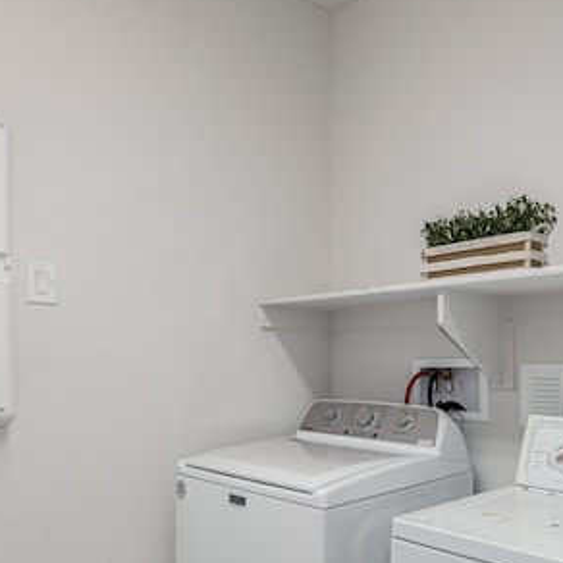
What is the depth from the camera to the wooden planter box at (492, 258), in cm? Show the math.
Edge pixels: (421, 261), (546, 247)
Real span parallel to the image plane ≈ 33.0 cm
Span in pixels = sqrt((546 - 421)^2 + (261 - 247)^2) = 126 px
Focal length ≈ 590 px
Depth = focal length * real span / span in pixels = 590 * 33.0 / 126 = 154.5 cm
